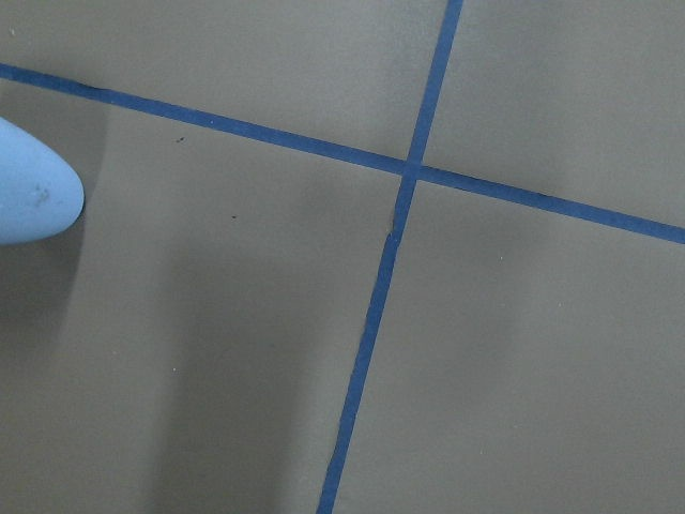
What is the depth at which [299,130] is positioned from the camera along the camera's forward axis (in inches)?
13.33

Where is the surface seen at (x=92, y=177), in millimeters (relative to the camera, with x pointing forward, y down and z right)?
(343, -54, -174)

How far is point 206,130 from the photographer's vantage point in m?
0.340

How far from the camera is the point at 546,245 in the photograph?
0.332 metres

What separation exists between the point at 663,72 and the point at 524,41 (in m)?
0.095

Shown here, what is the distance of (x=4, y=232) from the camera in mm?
269

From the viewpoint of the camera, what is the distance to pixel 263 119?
339 mm

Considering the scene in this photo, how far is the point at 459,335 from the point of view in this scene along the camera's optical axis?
1.095 feet

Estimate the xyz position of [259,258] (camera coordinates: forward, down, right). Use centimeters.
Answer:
(33.8, 0.2, -5.8)

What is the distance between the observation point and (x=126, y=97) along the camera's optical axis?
342 millimetres

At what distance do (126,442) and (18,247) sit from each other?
0.507 ft

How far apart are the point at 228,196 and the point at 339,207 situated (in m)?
0.077

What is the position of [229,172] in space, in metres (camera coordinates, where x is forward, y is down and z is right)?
(0.340, -0.057, -0.078)

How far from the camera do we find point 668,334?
1.080ft

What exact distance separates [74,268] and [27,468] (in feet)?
0.469

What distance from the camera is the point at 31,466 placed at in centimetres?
34.2

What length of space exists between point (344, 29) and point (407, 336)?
21.4cm
